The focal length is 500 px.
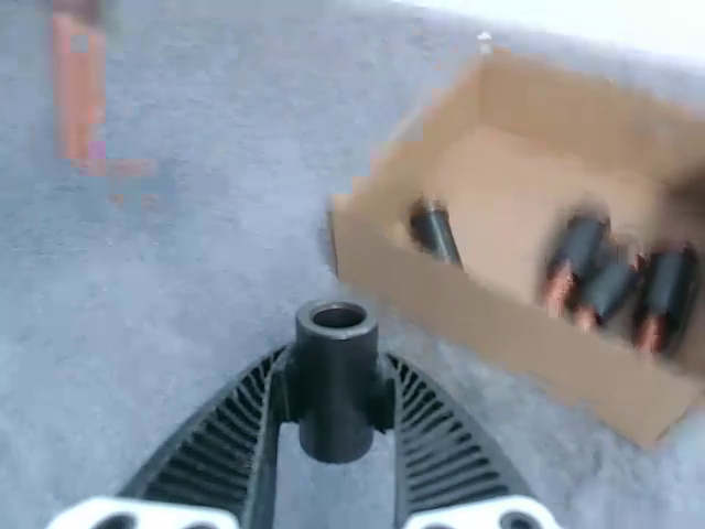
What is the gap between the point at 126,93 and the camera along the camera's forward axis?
0.37m

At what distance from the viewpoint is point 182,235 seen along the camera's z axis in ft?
0.89

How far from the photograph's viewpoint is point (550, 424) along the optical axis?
0.20 meters

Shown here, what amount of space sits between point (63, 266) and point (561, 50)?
377 millimetres

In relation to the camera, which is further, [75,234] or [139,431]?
[75,234]

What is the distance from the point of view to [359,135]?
0.33m

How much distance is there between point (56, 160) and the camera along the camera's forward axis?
323mm

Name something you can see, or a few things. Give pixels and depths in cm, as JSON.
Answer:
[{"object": "short black tube sleeve", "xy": [336, 353], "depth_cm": 10.8}]

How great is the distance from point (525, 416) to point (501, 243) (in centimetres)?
9.3

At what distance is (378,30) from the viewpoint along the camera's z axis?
0.42 m

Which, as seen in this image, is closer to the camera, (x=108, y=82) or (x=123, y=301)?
(x=123, y=301)

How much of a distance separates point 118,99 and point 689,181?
377 millimetres

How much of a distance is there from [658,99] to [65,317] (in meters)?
0.31

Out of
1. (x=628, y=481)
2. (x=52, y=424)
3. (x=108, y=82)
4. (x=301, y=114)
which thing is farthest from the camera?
(x=108, y=82)

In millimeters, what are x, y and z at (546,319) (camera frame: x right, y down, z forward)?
(63, 19, 174)

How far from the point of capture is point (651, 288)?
219 millimetres

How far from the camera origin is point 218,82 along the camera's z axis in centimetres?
38.0

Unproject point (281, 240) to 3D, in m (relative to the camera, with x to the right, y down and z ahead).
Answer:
(-0.045, -0.013, 0.268)
